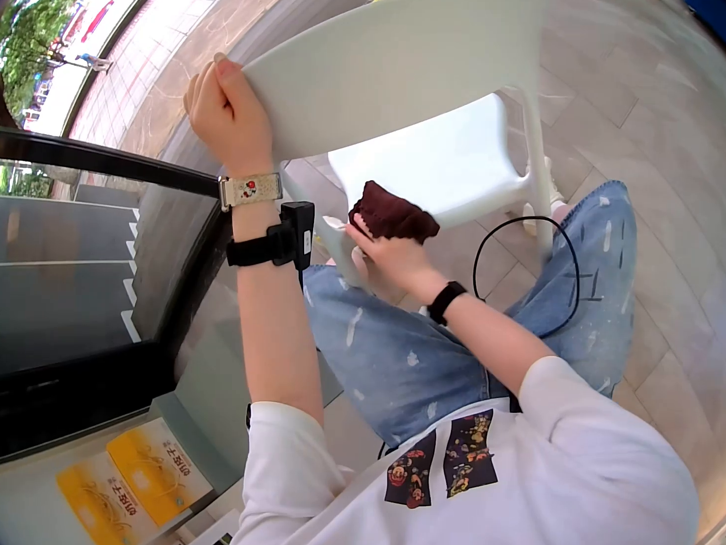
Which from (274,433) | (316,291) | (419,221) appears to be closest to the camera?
(274,433)

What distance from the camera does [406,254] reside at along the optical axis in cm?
42.7

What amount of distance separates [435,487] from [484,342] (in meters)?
0.175

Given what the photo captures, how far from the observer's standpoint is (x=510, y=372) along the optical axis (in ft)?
1.039

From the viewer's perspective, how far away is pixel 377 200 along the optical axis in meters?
0.457

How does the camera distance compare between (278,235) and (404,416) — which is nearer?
(278,235)

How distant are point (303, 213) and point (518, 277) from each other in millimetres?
821

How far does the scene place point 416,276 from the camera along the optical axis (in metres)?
0.416

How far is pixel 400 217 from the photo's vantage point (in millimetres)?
422

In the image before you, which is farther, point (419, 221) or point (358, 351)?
point (358, 351)

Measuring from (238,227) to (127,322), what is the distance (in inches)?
89.82

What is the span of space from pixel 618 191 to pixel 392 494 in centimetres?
61.0

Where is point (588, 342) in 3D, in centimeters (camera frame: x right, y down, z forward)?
(32.7, 10.1, 34.6)

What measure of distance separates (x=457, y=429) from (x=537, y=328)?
218 mm

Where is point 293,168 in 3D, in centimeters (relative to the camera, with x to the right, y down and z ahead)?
(-27.5, -40.8, 112.7)

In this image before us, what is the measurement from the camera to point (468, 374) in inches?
16.87

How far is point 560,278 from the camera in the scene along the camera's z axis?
413 mm

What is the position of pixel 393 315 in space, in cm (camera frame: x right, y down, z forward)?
(5.3, 7.6, 52.9)

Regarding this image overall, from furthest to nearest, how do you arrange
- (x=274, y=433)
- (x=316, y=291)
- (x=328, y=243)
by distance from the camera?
1. (x=316, y=291)
2. (x=328, y=243)
3. (x=274, y=433)

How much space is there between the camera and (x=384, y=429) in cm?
47.7

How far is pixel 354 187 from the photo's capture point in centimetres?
53.0

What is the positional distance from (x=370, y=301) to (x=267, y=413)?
1.059 ft
